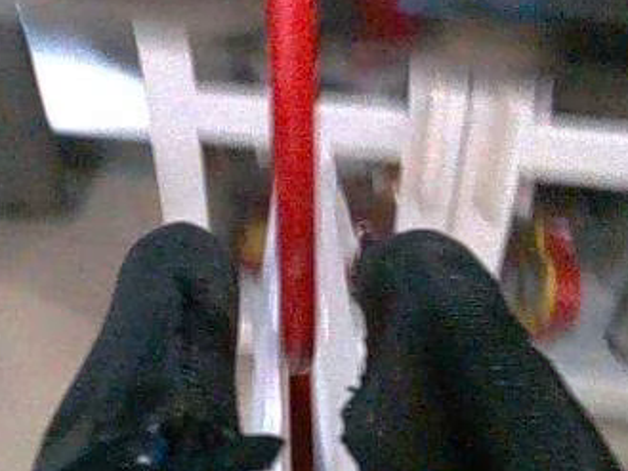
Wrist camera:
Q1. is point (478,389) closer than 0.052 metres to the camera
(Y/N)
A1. N.

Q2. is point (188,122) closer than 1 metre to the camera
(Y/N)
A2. Y.

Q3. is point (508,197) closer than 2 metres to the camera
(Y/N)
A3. Y.

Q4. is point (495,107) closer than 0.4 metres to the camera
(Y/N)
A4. N.

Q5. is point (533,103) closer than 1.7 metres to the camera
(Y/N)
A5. Y.

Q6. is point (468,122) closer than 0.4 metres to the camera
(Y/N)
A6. N.

